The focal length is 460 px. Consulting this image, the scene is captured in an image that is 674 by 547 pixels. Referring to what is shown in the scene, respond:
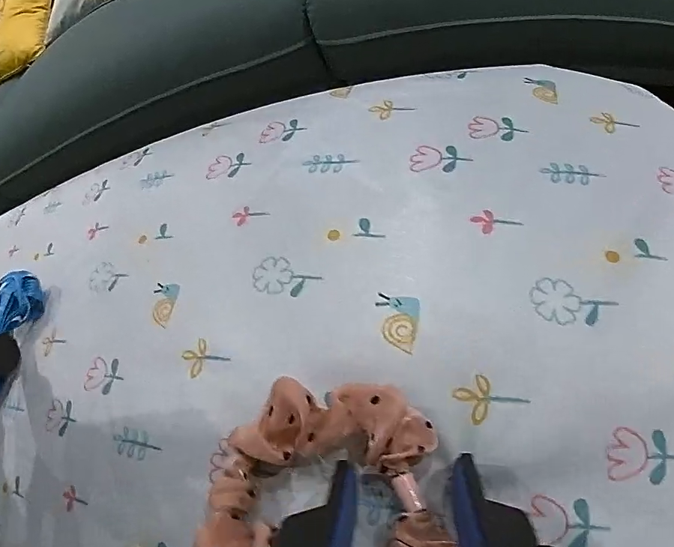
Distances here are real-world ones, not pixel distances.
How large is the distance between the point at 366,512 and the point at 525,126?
159mm

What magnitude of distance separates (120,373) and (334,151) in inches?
4.99

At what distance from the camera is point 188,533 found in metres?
0.126

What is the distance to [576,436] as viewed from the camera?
4.25 inches

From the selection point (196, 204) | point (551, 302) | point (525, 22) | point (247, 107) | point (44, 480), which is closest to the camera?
point (551, 302)

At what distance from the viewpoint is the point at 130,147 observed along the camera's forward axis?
0.669m

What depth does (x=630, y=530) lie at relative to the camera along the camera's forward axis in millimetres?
89

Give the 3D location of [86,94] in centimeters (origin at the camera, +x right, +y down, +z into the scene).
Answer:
(-38.9, -29.0, 60.7)

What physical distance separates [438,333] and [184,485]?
96 millimetres

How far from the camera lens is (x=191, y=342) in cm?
16.5

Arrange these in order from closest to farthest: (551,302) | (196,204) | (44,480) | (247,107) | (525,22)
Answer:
1. (551,302)
2. (44,480)
3. (196,204)
4. (525,22)
5. (247,107)

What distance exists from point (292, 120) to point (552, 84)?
124 mm

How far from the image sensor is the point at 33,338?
0.671 feet

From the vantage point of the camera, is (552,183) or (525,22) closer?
(552,183)

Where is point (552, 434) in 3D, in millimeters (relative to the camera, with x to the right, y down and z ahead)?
(58, 42, 110)

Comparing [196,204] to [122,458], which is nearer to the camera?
[122,458]

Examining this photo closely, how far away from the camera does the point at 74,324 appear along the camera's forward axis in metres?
0.196

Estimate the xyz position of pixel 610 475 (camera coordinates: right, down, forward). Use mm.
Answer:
(72, 51, 99)

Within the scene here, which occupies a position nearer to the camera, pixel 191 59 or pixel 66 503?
pixel 66 503

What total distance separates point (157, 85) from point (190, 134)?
42.9cm

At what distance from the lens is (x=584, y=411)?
111 mm

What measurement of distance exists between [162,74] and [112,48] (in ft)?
0.418

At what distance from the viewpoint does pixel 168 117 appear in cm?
62.7
